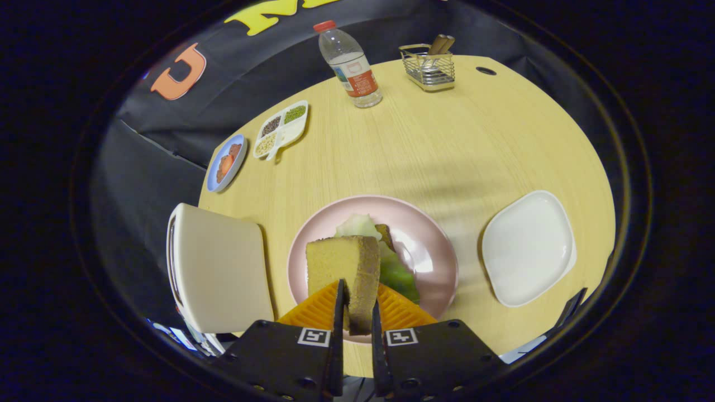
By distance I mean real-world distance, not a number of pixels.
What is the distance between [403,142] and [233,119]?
720 millimetres

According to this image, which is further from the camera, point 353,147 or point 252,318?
point 353,147

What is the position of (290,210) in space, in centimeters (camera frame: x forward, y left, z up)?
(28.6, 12.2, -1.3)

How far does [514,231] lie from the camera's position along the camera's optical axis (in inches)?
6.07

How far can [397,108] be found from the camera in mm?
283

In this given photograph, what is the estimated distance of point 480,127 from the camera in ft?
0.70

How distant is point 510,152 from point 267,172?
0.45 m

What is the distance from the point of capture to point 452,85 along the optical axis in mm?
239

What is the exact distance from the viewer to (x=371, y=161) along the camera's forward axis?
0.862 feet

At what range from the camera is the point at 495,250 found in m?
0.16

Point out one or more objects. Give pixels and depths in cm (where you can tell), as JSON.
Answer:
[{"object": "pink plate", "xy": [435, 245], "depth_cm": 18.0}, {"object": "bread slice", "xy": [343, 274]}, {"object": "leafy greens", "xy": [399, 274], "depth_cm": 17.1}]

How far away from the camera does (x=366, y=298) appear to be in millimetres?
102

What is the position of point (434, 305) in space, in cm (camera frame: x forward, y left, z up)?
(15.6, -7.9, -12.8)

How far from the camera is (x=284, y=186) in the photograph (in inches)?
12.22

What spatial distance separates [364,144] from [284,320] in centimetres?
28.1

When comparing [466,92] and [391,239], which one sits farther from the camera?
[466,92]

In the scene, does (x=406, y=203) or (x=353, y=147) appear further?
(x=353, y=147)

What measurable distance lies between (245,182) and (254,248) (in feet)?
0.72
